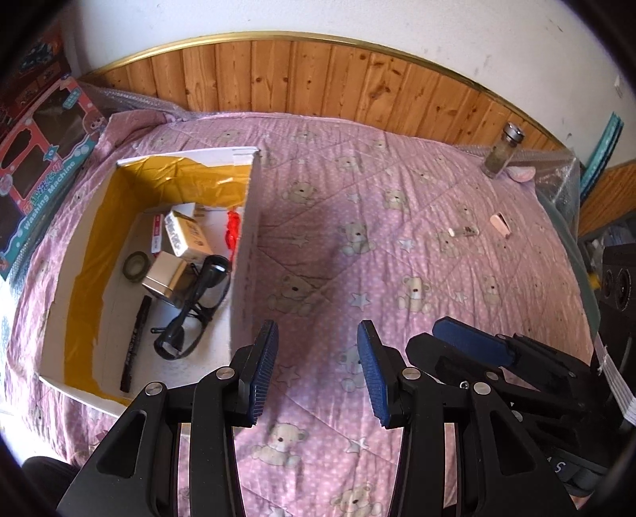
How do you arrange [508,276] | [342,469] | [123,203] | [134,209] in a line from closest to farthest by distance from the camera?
[342,469] → [123,203] → [134,209] → [508,276]

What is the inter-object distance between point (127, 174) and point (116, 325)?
0.714 feet

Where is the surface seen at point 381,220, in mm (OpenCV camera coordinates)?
(111, -72, 401)

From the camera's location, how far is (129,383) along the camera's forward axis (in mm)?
214

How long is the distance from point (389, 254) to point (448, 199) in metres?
0.229

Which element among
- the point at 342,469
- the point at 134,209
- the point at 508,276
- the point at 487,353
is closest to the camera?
the point at 487,353

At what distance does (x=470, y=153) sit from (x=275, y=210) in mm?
647

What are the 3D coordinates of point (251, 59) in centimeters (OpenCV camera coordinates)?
(-15.0, -47.8, 41.4)

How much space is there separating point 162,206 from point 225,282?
185 mm

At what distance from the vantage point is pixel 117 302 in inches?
10.44

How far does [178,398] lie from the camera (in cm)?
6.6

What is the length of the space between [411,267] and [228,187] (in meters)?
0.298

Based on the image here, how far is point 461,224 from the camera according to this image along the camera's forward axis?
426 mm

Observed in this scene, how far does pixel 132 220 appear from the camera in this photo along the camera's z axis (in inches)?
12.43

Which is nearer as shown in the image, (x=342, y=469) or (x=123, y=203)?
(x=342, y=469)

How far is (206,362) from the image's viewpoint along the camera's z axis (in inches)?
10.03

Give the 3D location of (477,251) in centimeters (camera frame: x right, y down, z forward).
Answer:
(31.2, -2.2, 39.7)

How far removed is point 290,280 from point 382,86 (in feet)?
1.717

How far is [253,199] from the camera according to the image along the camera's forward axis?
0.851 feet

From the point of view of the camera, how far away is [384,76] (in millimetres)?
450

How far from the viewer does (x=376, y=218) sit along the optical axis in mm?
398

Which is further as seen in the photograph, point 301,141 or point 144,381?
point 301,141

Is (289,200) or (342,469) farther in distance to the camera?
(289,200)
